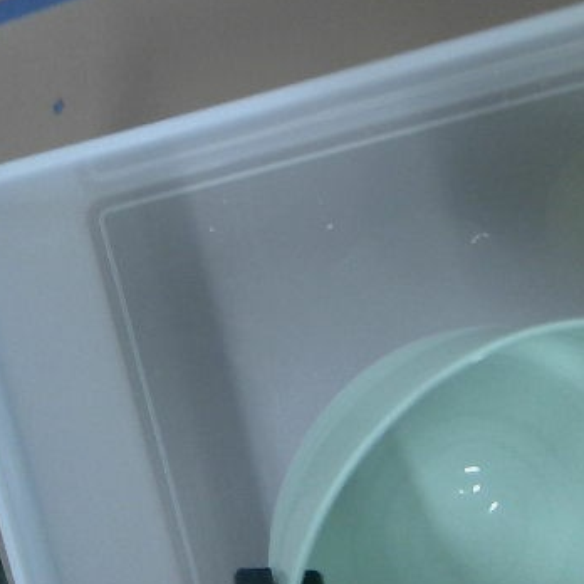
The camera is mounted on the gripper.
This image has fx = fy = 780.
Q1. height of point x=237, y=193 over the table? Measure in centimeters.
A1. 0.0

